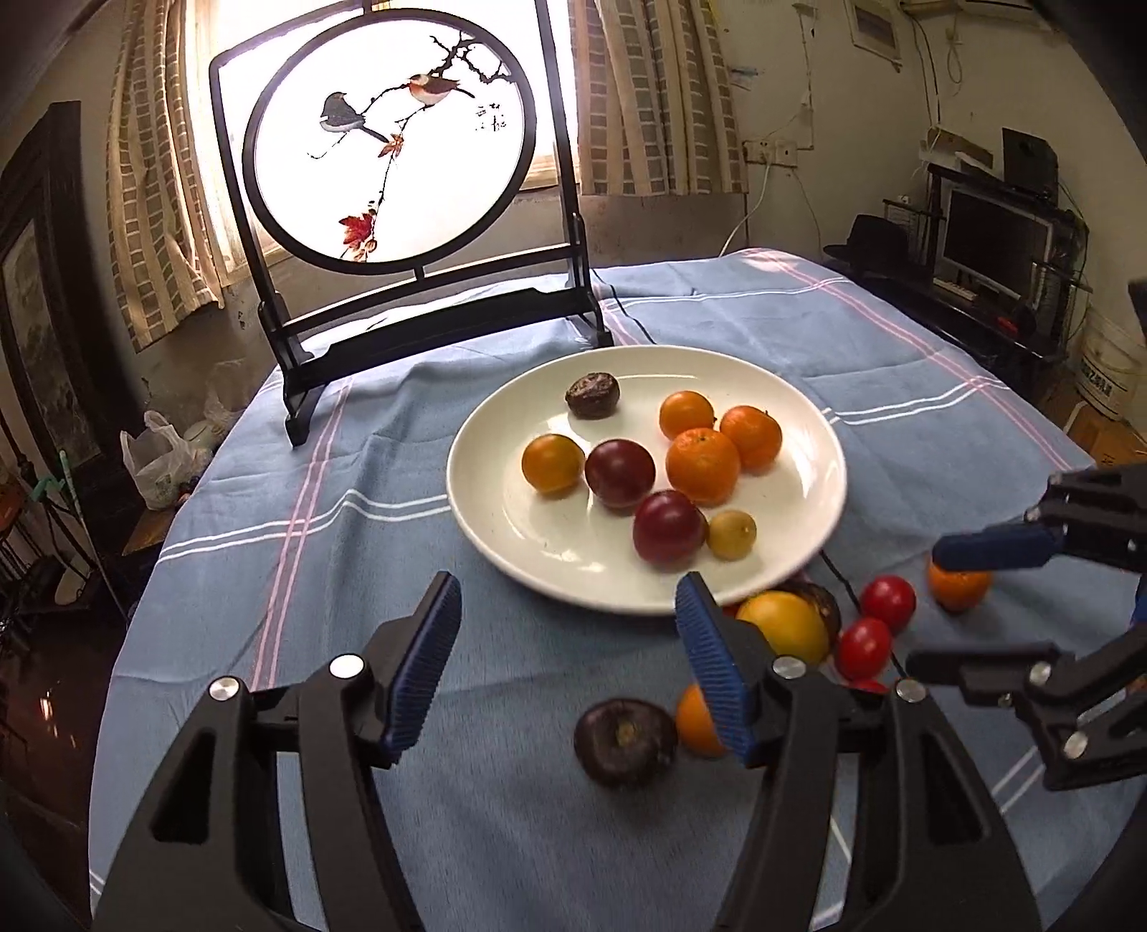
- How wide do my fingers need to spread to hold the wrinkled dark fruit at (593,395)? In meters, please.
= 0.043
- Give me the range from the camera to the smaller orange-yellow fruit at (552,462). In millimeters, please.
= 265
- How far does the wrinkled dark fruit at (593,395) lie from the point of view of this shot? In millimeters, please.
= 331
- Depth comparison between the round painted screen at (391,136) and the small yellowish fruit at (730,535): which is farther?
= round painted screen
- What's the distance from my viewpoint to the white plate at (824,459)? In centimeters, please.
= 24.9
